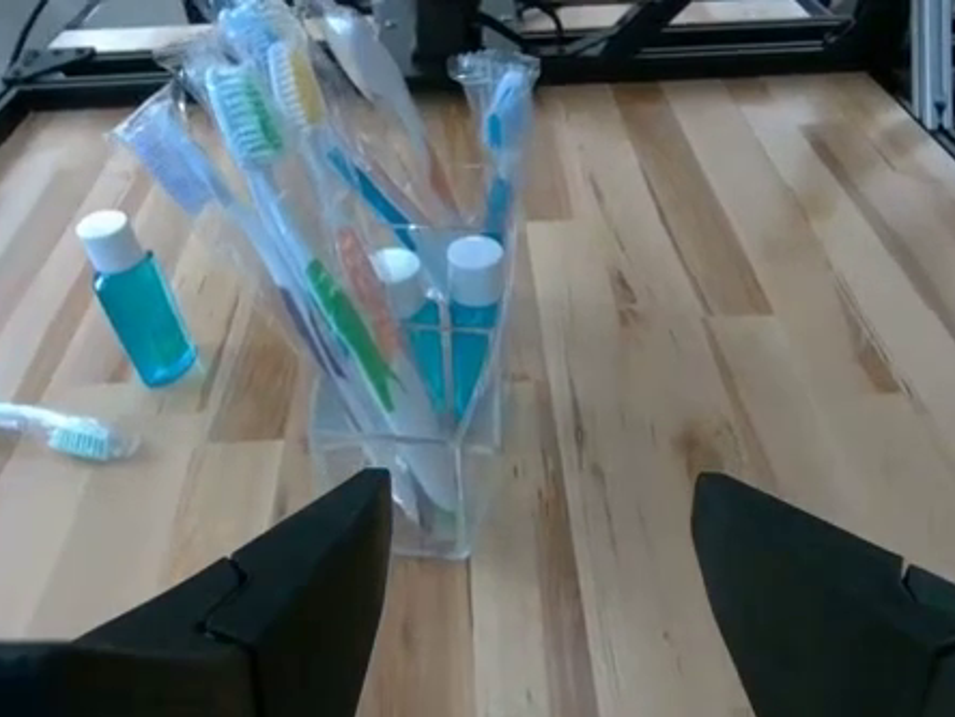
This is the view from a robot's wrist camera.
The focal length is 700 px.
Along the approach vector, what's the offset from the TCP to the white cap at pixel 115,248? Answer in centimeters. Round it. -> 22
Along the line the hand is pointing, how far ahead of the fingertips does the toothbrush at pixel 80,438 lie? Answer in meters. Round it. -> 0.20
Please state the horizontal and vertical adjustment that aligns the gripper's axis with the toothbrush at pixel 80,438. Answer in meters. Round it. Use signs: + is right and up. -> [-0.20, -0.08]
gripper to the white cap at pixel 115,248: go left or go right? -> left
